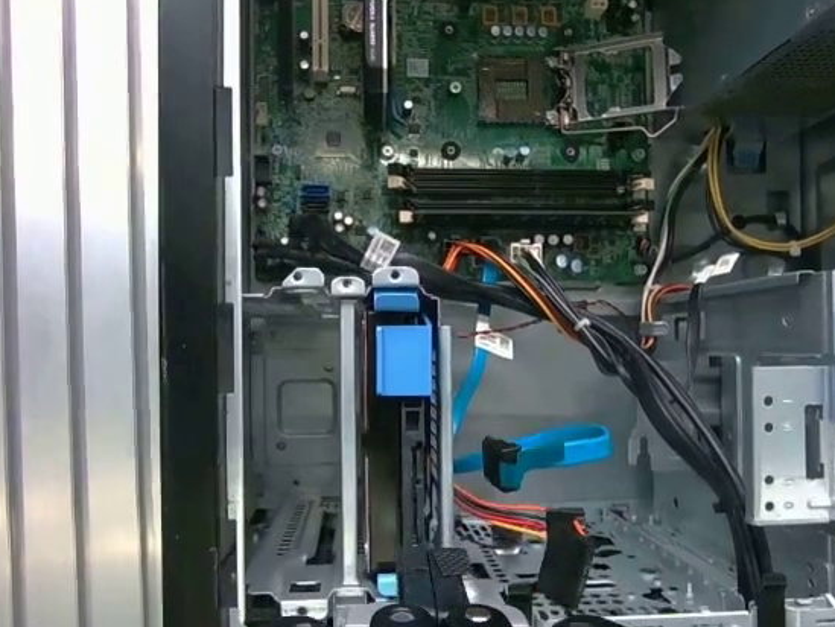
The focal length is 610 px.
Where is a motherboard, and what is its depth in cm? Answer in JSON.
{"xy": [435, 107], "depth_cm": 36.9}
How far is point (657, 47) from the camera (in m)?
0.353
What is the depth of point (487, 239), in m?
0.346
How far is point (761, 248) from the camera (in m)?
0.339
